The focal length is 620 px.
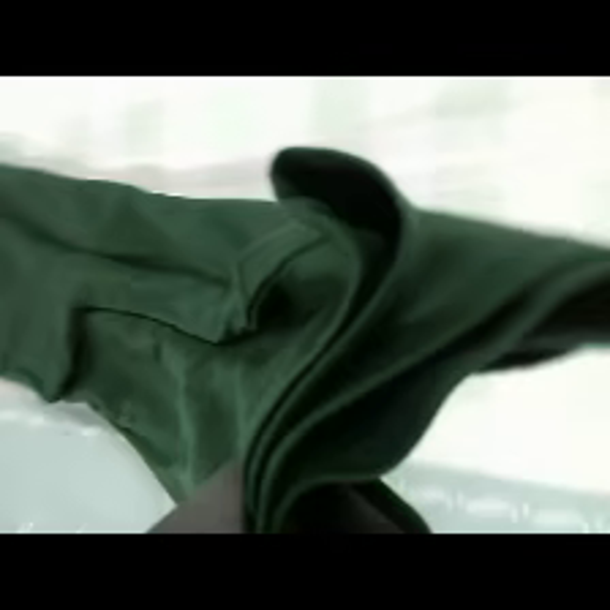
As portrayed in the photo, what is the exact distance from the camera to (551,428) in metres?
0.33

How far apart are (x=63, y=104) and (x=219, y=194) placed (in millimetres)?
166

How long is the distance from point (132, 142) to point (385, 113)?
7.78 inches

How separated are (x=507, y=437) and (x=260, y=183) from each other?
21.8 centimetres

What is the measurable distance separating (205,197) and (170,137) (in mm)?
52

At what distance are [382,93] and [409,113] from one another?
0.02m

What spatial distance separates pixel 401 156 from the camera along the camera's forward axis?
0.36m

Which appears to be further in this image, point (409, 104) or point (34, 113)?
point (34, 113)

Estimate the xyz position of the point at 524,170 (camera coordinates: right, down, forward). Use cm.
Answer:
(13.6, -8.8, 32.7)

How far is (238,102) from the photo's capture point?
16.18 inches

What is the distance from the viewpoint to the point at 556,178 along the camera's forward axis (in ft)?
1.05

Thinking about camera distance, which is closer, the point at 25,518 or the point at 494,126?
the point at 494,126

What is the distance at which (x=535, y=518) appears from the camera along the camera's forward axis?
0.34 metres

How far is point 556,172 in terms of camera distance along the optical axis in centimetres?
31.9

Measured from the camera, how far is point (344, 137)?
0.38 m

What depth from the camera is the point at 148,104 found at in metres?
0.45

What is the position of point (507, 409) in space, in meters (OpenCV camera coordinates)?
(0.134, 0.039, 0.344)

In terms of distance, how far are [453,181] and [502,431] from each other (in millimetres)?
142

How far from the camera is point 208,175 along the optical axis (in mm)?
431

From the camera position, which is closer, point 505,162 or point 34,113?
point 505,162

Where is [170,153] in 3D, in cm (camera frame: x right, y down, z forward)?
(-6.8, -13.2, 44.6)
